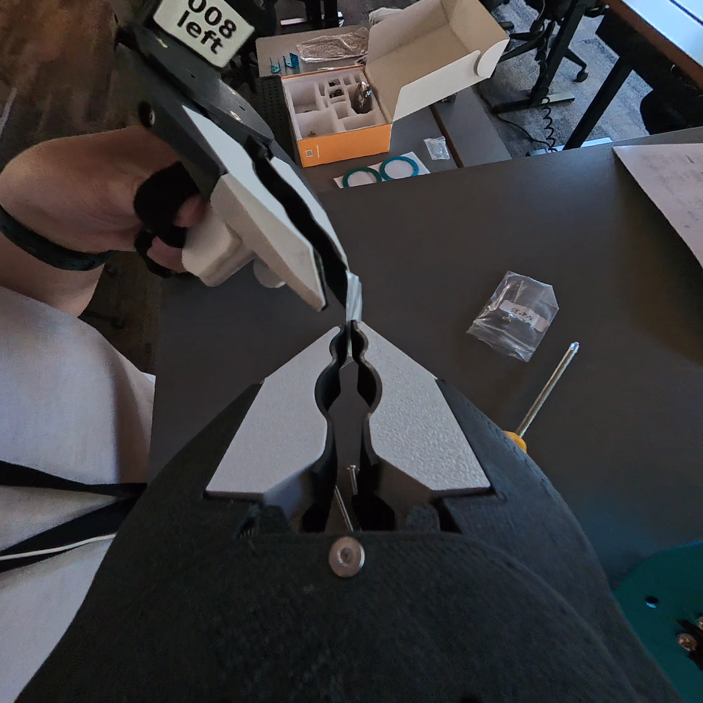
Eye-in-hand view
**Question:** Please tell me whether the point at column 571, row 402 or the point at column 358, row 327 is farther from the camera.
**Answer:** the point at column 571, row 402

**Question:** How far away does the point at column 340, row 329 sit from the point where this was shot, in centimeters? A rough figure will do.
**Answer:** approx. 13 centimeters

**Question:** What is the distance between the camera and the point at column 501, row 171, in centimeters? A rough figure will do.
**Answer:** approx. 25 centimeters

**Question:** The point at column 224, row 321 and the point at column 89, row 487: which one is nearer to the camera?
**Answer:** the point at column 89, row 487

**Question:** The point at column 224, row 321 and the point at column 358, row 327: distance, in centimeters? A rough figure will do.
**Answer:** approx. 12 centimeters

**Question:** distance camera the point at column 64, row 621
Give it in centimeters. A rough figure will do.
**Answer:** approx. 14 centimeters

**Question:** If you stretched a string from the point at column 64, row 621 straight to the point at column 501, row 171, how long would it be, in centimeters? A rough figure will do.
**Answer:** approx. 40 centimeters

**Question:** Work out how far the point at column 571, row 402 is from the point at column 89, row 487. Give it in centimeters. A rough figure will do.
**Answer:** approx. 28 centimeters

